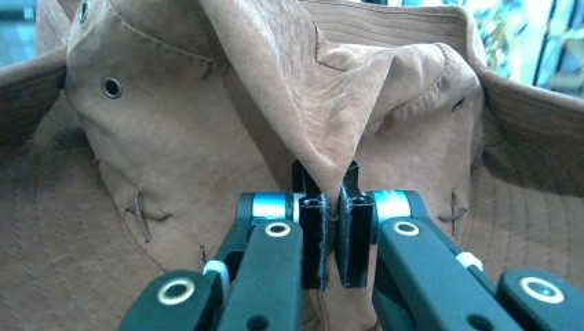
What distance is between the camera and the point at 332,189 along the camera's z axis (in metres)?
0.095

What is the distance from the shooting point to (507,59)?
2706mm

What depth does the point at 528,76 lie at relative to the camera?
9.129 ft
